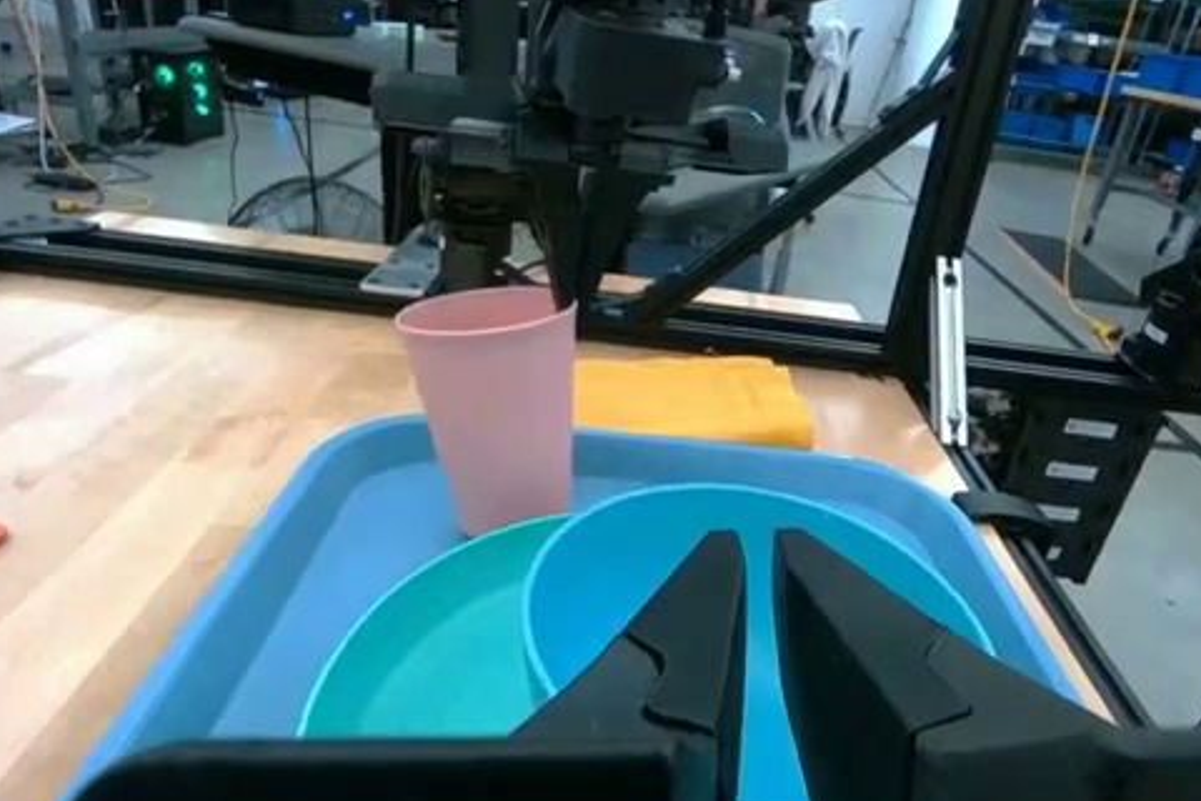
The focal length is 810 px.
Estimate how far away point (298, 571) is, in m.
0.362
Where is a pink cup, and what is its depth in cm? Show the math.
Position in the image: (486, 339)
Endpoints: (428, 423), (570, 385)
Size in pixels = √((570 - 428)² + (423 - 385)²) = 147 px
Real size ≈ 6.7 cm
Distance from the camera = focal length · real size / size in pixels = 810 · 6.7 / 147 = 36.9 cm
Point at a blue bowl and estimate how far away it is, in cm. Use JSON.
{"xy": [604, 564], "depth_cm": 29.5}
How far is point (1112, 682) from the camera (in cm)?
37.8
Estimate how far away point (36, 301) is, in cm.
58.1
